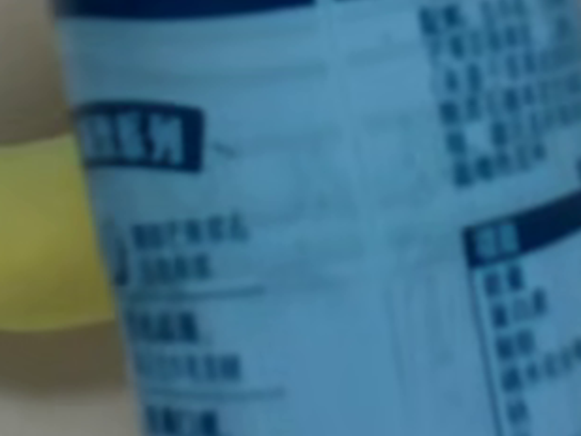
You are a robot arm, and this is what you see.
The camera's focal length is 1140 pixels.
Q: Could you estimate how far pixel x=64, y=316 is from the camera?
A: That's 10.7 in.
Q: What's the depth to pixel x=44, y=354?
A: Roughly 11.5 in from the viewpoint.
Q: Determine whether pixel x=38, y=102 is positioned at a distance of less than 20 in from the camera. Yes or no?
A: Yes.
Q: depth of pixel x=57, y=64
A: It's roughly 12.3 in from the lens.
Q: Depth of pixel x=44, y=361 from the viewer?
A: About 11.5 in from the camera.
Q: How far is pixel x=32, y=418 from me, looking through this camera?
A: It's about 11.3 in away.
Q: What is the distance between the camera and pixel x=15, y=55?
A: Somewhere near 12.3 in.
